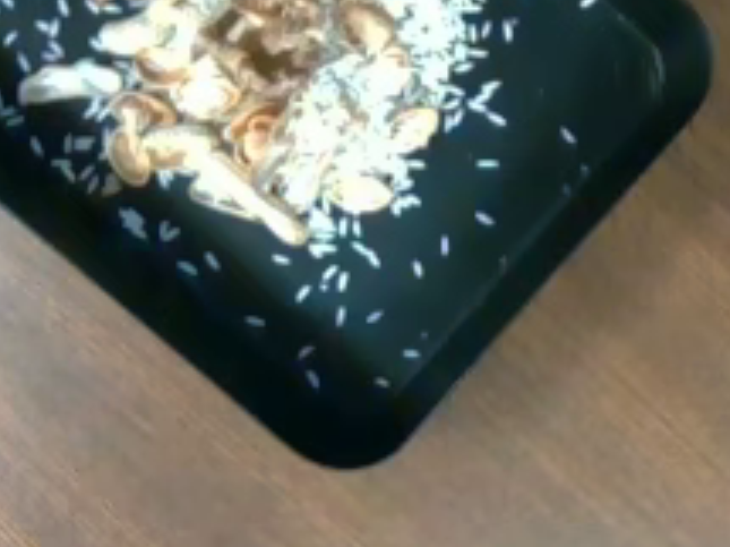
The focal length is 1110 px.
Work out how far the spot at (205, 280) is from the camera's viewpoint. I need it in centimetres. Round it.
39

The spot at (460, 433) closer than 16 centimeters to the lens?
Nope.

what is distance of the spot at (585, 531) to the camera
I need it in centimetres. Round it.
39

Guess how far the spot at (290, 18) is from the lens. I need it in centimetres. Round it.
37

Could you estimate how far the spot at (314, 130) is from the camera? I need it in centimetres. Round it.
38

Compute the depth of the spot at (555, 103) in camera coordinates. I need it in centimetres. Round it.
37

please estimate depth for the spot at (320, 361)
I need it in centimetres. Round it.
39

